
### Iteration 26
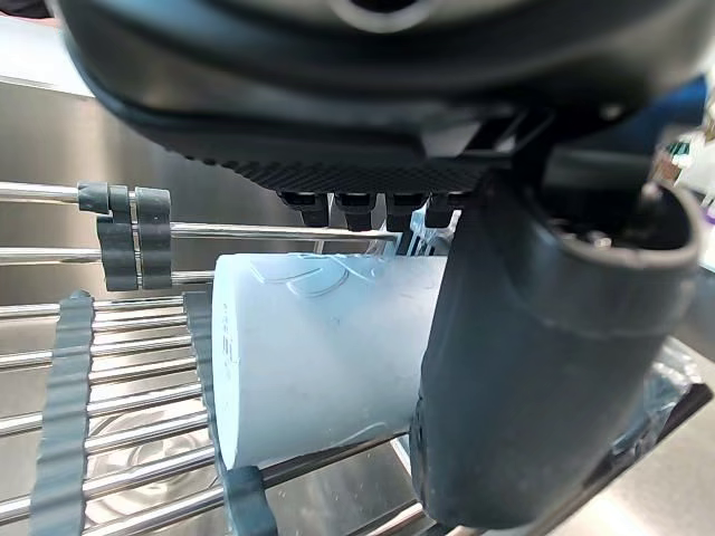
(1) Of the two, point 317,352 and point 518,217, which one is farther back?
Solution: point 317,352

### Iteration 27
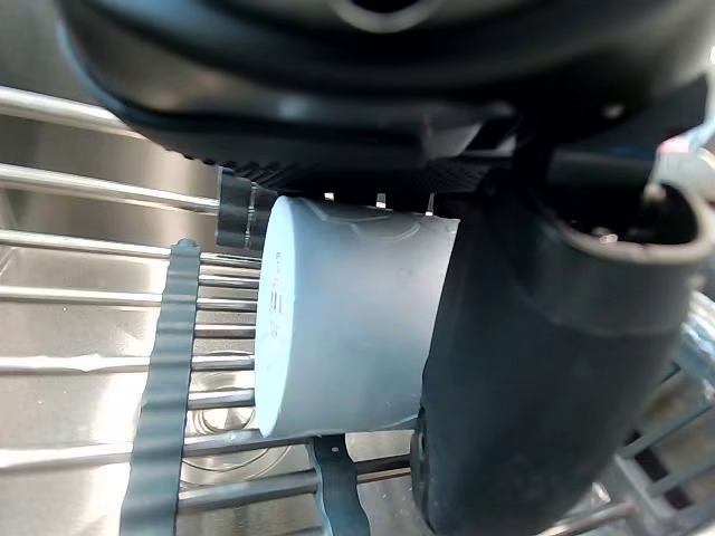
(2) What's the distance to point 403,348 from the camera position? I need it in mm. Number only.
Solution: 81
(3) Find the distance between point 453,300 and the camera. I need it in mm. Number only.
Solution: 61
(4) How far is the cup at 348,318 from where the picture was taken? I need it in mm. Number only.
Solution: 78
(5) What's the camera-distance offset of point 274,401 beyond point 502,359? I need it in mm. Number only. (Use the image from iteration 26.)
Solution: 31
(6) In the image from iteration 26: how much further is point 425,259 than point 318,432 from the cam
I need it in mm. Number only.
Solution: 26

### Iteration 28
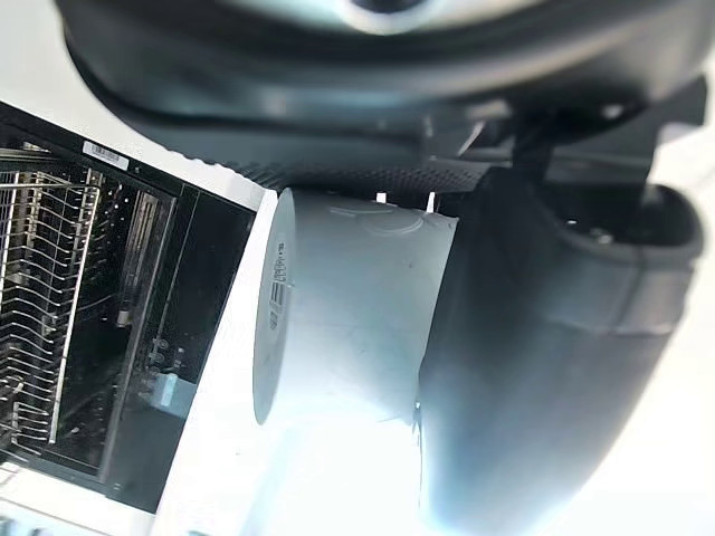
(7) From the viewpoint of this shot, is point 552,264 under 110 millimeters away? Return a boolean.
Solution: true

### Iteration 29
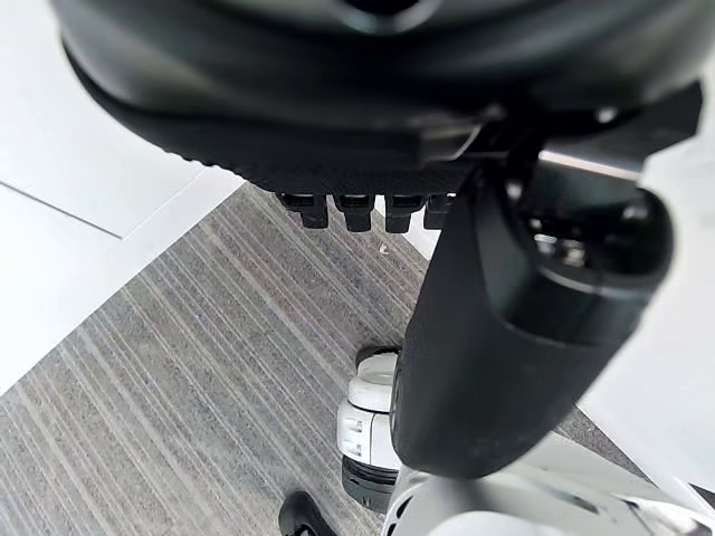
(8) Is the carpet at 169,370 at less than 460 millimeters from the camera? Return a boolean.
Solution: false
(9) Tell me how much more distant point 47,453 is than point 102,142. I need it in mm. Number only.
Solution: 172
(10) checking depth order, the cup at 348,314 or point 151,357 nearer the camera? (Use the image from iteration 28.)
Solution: cup at 348,314
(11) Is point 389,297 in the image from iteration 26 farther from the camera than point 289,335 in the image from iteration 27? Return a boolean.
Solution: true
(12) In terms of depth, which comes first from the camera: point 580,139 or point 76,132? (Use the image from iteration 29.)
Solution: point 580,139
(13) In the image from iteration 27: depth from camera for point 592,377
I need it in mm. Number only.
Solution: 47
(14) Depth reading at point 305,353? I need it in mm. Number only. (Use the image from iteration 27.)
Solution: 76
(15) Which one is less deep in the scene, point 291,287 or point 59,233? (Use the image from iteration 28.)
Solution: point 291,287
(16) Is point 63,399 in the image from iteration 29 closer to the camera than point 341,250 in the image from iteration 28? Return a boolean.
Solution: false
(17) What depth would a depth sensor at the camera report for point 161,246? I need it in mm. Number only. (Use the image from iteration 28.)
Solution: 468
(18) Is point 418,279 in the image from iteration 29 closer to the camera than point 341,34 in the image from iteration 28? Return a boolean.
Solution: false
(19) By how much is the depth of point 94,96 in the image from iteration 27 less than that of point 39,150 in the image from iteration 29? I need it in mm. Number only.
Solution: 345
